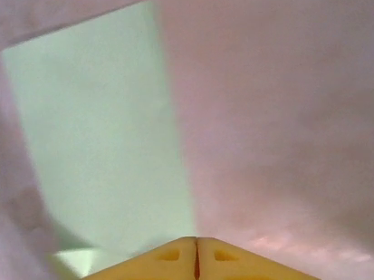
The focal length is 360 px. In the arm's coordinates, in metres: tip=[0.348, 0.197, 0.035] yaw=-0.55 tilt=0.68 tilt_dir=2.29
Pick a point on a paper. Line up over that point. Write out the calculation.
Paper: pixel (101, 135)
Where the gripper would land: (249, 214)
Offset right in the picture ≈ -0.069 m
Offset up in the picture ≈ 0.014 m
Picture right, in the arm's axes = (cos(yaw), sin(yaw)) = (cos(-0.55), sin(-0.55)) = (0.853, -0.523)
Picture up, in the arm's axes = (-sin(yaw), cos(yaw)) = (0.523, 0.853)
Move = offset right · picture right + offset up · picture up = -0.069 · (0.853, -0.523) + 0.014 · (0.523, 0.853) = (-0.052, 0.048) m
Goal = tip + move = (0.348, 0.197) + (-0.052, 0.048) = (0.296, 0.245) m
Distance to move = √((-0.052)² + 0.048²) = 0.071 m
Lined up already (within 0.02 m)? 0.071 ≥ 0.02, so no
